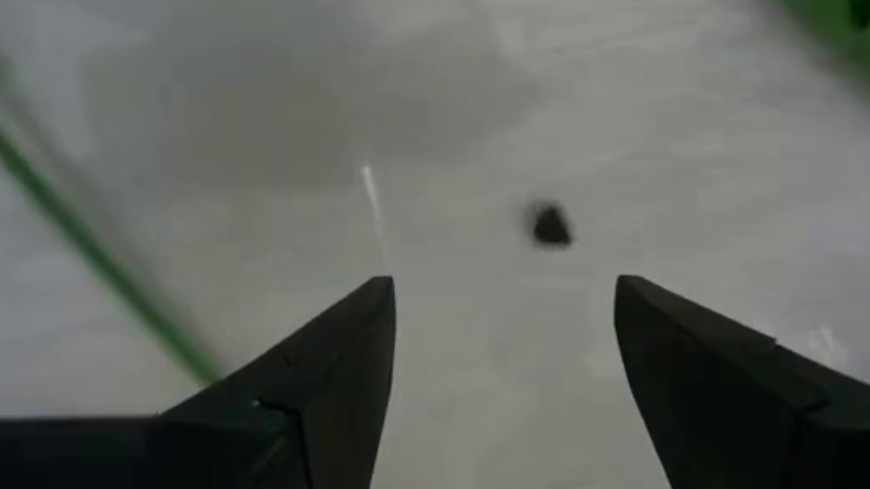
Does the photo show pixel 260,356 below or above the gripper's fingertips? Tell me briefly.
Pixel 260,356 appears below the gripper's fingertips in the photo.
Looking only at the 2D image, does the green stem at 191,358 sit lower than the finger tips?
Yes.
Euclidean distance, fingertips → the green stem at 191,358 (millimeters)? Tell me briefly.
I estimate 94 mm.
